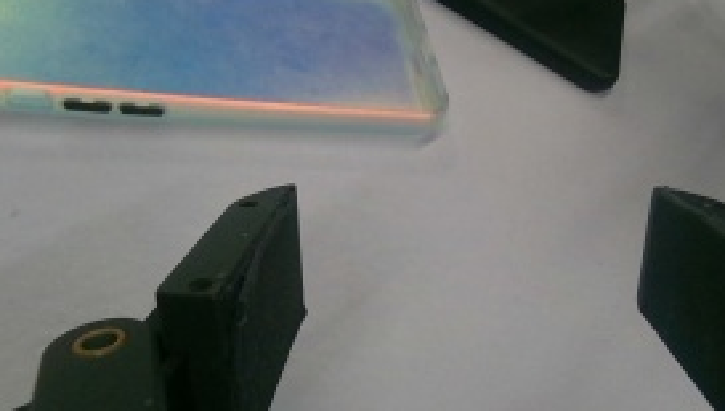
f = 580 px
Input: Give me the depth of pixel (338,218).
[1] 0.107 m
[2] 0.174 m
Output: [2]
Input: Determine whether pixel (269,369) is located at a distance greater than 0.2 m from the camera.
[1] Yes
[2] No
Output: [2]
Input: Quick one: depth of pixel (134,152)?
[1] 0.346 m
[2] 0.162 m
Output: [2]
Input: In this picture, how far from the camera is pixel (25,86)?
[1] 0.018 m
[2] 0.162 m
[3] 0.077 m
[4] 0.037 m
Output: [2]
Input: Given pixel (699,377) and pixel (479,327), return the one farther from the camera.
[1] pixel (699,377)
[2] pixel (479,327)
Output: [2]
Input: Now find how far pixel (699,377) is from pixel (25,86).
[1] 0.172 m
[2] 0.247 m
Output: [1]
